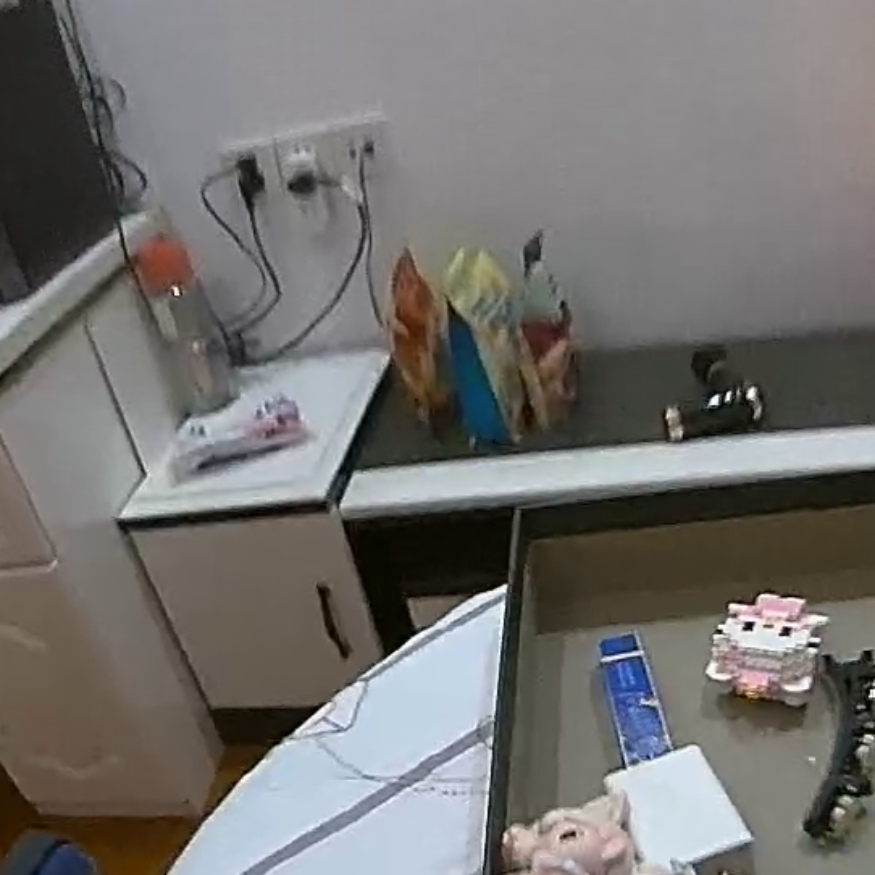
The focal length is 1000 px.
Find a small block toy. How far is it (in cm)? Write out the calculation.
Pixel: (764, 653)
Edges: (712, 635), (822, 660)
Size in pixels = sqrt((822 - 712)**2 + (660 - 635)**2) = 113 px
Physical size ~ 4.6 cm
Depth = focal length * physical size / size in pixels = 1000 * 4.6 / 113 = 40.7 cm
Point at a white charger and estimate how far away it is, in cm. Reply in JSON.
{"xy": [680, 814], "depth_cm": 33.7}
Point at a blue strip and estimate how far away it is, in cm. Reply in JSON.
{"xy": [635, 701], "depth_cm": 39.5}
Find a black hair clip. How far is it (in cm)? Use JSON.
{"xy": [848, 746], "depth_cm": 35.6}
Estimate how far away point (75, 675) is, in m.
1.208
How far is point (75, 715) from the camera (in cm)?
125.3
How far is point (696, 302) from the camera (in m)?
1.382
